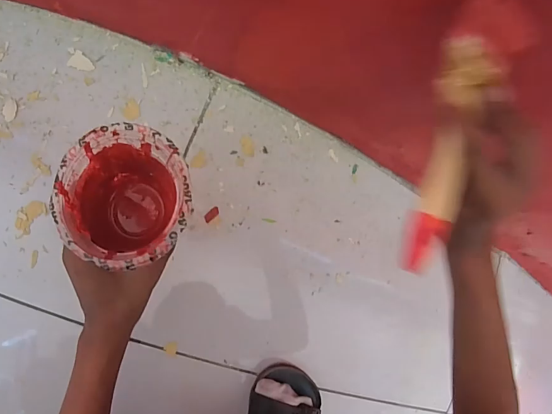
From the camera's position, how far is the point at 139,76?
1.370ft

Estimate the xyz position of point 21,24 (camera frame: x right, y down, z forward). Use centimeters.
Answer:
(-29.4, -23.6, 35.7)

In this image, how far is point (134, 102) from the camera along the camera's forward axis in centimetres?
41.4

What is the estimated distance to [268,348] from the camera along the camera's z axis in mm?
739

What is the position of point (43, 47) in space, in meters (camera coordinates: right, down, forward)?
(-0.264, -0.202, 0.372)

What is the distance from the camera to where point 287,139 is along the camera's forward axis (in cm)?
49.0

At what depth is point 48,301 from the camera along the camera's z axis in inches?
14.33

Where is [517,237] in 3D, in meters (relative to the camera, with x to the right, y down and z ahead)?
(0.406, 0.033, 0.564)

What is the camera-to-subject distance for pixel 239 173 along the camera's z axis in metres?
0.463

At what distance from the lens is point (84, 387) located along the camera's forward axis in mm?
257

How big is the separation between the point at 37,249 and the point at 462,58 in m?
0.422

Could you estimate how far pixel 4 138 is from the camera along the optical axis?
353 mm

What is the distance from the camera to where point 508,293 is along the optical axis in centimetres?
69.5
